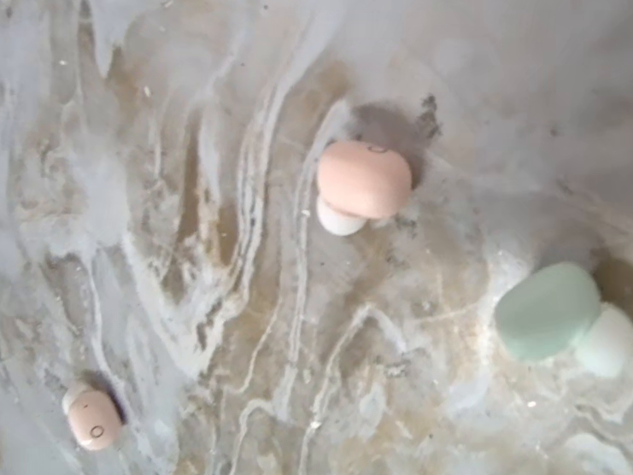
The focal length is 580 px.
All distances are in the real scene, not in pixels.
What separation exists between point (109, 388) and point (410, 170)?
18.7 cm

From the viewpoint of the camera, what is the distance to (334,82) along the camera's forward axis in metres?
0.135

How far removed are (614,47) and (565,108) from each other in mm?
14

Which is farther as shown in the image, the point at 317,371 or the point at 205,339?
the point at 205,339

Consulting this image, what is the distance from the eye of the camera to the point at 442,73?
0.114m

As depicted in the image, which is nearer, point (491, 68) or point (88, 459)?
point (491, 68)

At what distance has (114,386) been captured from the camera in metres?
0.266

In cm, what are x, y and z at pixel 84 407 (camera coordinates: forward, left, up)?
(26.4, 8.3, -6.0)

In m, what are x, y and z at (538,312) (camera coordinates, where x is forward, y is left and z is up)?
(0.103, -0.042, -0.014)

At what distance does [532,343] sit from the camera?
0.105 meters

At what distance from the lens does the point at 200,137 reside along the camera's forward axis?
0.577 ft

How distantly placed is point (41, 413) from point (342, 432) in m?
0.202

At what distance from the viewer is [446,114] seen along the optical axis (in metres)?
0.117

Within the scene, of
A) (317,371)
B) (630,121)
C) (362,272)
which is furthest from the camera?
(317,371)

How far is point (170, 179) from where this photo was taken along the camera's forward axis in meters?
0.193

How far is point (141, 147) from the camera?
0.197m

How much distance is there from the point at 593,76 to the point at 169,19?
11.7 centimetres

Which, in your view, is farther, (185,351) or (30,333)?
(30,333)

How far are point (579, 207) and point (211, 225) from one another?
0.115m

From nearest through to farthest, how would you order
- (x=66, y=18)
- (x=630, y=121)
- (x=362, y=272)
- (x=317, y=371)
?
(x=630, y=121) < (x=362, y=272) < (x=317, y=371) < (x=66, y=18)

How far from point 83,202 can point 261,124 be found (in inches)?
3.90

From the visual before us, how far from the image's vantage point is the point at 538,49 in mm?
98

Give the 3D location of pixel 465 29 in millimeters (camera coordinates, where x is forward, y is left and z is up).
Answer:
(107, -29, 38)
